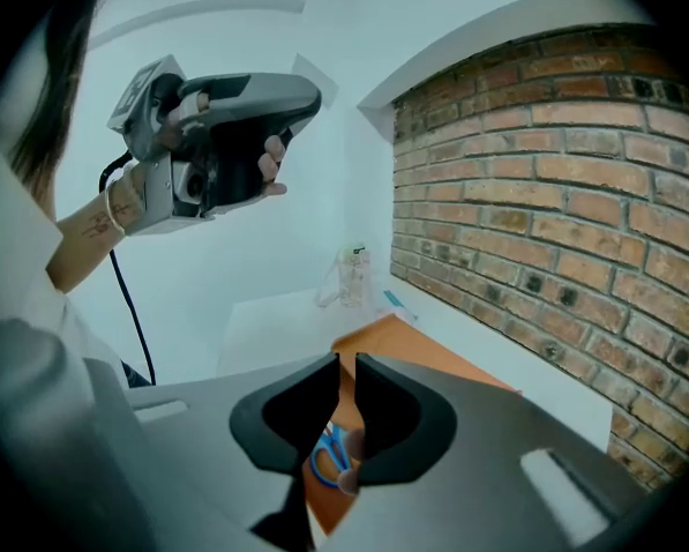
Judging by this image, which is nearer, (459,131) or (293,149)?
(459,131)

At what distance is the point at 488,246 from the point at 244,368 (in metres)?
0.602

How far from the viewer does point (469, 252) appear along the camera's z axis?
394mm

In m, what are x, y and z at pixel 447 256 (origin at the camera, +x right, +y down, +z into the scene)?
(0.303, -0.055, 0.463)

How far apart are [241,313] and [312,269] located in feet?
0.906

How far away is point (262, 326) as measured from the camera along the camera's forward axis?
1.379 feet

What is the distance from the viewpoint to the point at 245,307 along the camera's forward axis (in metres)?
0.501

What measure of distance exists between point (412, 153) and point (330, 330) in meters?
0.619

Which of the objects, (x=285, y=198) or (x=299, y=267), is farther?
(x=299, y=267)

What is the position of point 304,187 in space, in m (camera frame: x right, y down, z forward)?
(-0.136, -0.291, 0.528)

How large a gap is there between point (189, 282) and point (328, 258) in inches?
19.82

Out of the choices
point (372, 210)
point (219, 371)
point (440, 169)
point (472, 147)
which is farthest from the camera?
point (372, 210)

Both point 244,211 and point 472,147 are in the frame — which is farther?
point 244,211

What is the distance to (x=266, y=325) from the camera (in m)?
0.427

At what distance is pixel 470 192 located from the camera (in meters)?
0.352

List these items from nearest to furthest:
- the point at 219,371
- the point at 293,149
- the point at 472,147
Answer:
the point at 219,371, the point at 472,147, the point at 293,149

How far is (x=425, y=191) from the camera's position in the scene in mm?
485

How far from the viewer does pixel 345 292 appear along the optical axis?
0.494 meters

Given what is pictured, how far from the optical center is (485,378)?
0.568ft

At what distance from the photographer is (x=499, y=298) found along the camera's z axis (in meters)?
0.333

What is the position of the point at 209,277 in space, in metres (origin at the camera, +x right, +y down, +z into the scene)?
(-0.460, 0.009, 0.510)

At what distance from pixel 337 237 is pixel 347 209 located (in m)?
0.108
